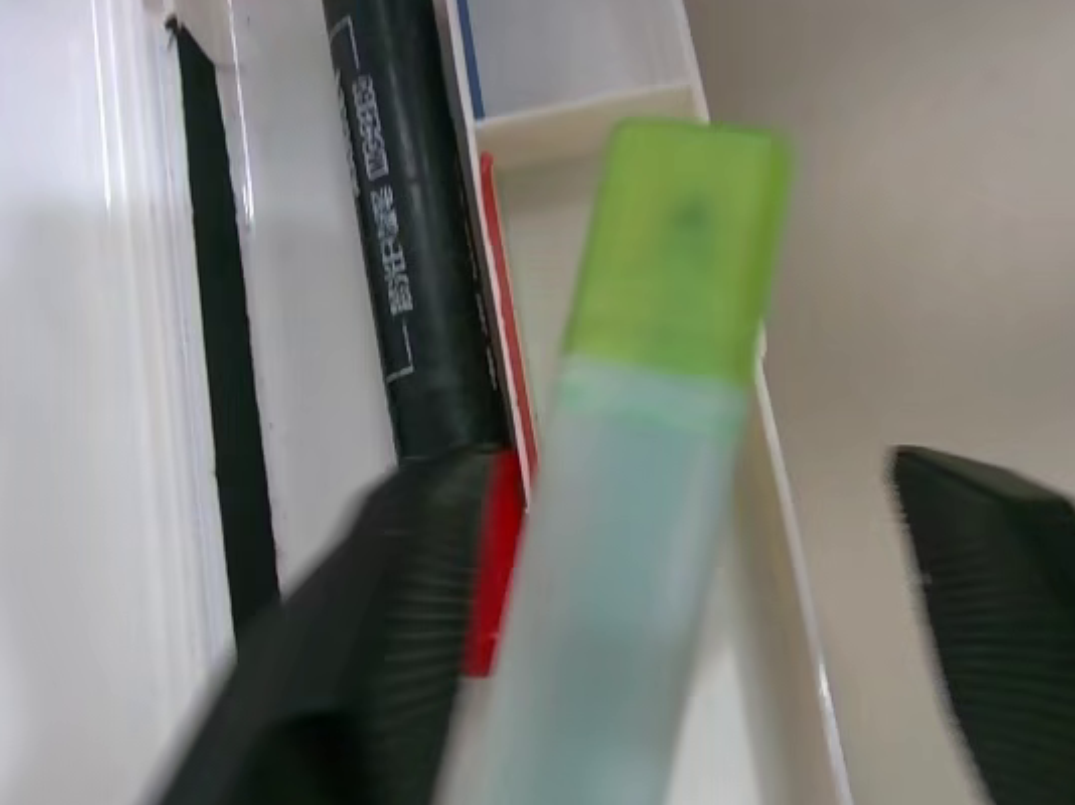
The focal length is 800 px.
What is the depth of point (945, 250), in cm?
13.6
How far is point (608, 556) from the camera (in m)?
0.097
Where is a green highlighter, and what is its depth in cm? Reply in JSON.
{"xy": [645, 425], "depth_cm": 9.9}
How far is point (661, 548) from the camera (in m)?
0.097
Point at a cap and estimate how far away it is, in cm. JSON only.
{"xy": [679, 256], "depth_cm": 10.2}
